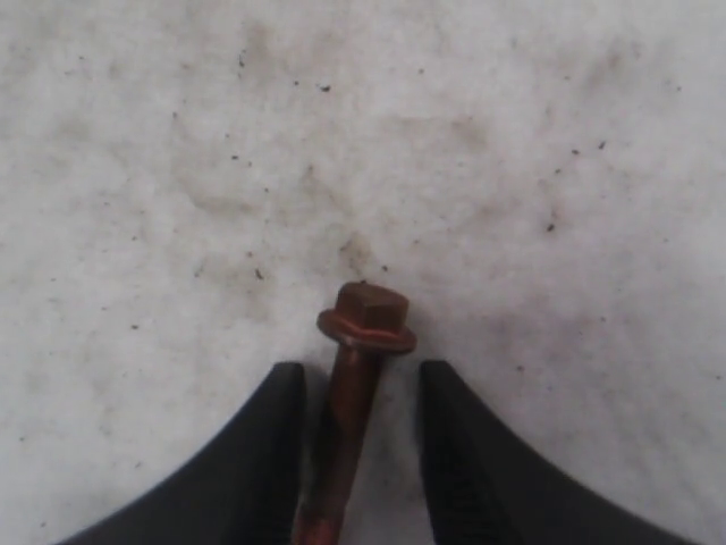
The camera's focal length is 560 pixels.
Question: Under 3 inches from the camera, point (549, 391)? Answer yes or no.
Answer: No.

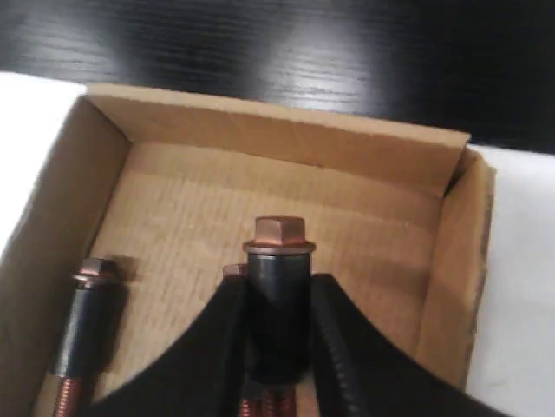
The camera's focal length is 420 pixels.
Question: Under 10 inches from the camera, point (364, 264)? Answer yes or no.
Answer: Yes.

